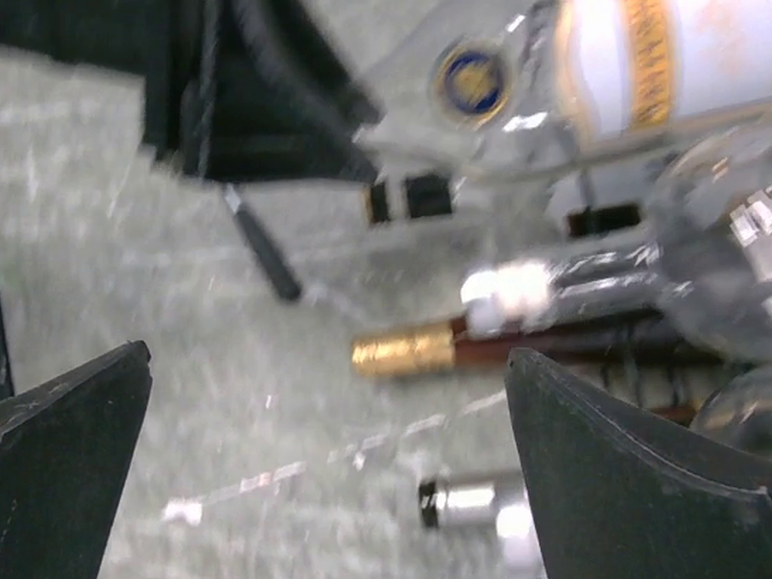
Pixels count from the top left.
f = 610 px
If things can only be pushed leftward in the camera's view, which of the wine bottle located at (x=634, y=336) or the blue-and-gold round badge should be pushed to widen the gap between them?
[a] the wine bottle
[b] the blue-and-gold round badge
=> b
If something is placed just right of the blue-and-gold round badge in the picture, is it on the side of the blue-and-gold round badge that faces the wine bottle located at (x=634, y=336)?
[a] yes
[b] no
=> a
